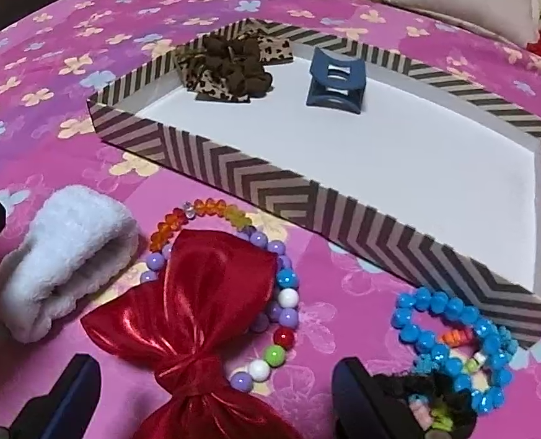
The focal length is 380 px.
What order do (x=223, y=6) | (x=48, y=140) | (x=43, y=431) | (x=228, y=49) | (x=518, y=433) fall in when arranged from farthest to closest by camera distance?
(x=223, y=6) > (x=228, y=49) > (x=48, y=140) > (x=518, y=433) > (x=43, y=431)

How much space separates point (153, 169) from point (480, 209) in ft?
0.75

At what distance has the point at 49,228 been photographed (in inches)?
6.32

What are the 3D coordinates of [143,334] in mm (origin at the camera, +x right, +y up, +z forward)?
(-49, -45, 138)

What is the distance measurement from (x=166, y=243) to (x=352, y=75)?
21.4cm

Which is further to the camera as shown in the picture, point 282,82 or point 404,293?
point 282,82

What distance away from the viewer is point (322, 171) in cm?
25.1

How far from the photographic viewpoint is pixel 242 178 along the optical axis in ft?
0.69

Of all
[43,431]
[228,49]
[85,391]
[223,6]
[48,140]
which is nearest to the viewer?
[43,431]

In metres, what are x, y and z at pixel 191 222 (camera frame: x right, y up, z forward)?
(-0.045, -0.002, 0.214)

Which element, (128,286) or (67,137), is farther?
(67,137)

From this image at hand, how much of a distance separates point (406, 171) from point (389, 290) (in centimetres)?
10.3

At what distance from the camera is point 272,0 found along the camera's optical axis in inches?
22.94

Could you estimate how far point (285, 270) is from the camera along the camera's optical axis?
17.6cm

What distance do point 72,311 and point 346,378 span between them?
14.0 centimetres

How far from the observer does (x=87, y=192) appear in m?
0.18

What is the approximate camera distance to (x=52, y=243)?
0.15m

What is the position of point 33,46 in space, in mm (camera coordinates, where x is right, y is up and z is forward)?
(-365, 296, 480)

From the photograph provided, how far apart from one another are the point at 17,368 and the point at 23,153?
0.20 metres

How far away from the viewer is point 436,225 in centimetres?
22.3

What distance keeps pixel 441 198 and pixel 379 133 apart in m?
0.08

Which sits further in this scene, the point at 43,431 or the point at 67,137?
the point at 67,137

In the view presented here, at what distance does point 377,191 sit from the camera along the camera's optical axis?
24.0 centimetres
